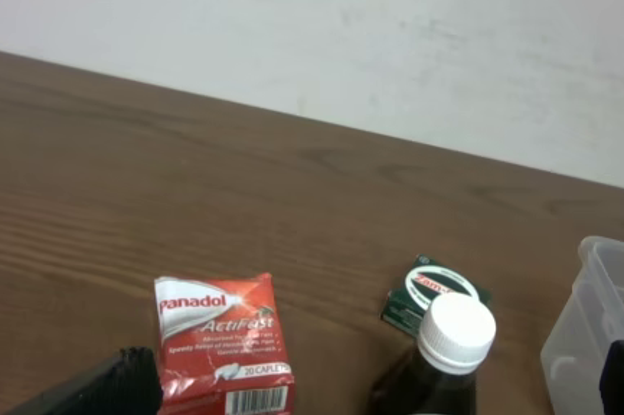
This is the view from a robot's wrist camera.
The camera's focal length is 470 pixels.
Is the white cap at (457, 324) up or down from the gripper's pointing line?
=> Down.
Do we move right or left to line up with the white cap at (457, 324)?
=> Right.
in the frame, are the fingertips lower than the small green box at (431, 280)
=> Yes.
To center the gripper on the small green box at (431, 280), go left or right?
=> Right.
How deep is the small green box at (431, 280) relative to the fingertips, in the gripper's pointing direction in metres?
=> 0.217 m.
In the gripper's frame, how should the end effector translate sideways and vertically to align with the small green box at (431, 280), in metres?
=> Right by 0.046 m and down by 0.133 m.
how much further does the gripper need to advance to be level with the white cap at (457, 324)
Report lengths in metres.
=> 0.082 m.
